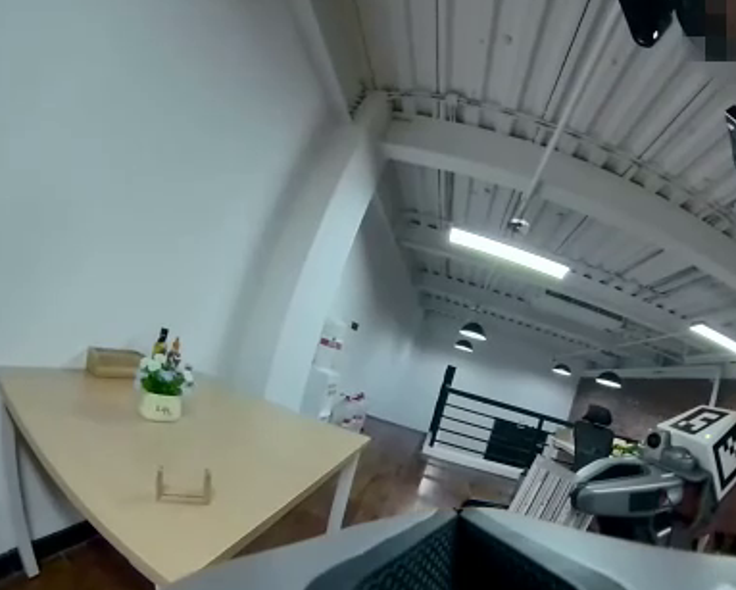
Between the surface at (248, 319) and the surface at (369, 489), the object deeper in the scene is the surface at (369, 489).
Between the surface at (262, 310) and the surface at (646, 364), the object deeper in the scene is the surface at (646, 364).
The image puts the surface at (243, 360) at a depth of 5.7 feet.
